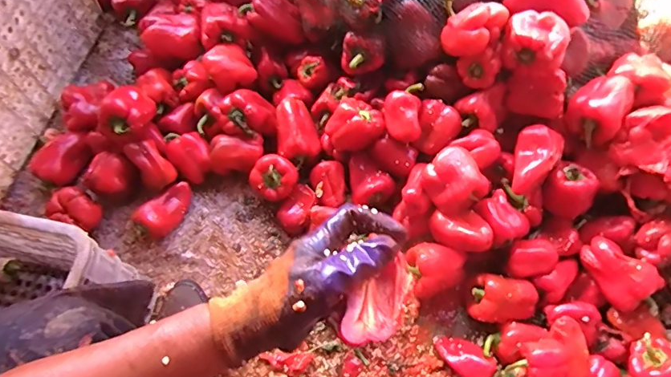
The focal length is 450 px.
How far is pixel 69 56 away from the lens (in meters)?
0.961

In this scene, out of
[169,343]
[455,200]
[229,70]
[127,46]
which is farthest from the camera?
[127,46]

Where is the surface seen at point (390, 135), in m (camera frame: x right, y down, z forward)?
(0.101, -0.098, 0.829)

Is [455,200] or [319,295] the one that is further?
[455,200]

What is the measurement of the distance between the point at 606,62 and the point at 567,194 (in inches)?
10.85

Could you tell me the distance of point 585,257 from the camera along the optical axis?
81.0 cm

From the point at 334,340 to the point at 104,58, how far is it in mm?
791

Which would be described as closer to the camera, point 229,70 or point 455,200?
point 455,200

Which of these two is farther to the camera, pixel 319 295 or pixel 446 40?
pixel 446 40

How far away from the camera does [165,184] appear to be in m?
0.843

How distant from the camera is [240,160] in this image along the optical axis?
86.7cm

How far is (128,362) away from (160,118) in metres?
0.693

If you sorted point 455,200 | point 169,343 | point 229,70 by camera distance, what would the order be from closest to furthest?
point 169,343, point 455,200, point 229,70

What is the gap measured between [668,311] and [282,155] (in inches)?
31.15

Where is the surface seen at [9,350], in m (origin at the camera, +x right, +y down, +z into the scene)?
(-0.249, 0.124, 0.343)

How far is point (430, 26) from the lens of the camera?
80.8 centimetres

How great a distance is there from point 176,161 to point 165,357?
0.613 metres

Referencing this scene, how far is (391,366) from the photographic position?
2.601ft

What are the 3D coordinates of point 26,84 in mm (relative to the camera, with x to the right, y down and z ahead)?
(-589, -198, 864)

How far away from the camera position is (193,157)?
2.875 feet

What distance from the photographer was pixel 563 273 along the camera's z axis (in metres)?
0.805

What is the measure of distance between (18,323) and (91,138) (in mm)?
598

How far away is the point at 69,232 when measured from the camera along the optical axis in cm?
56.9
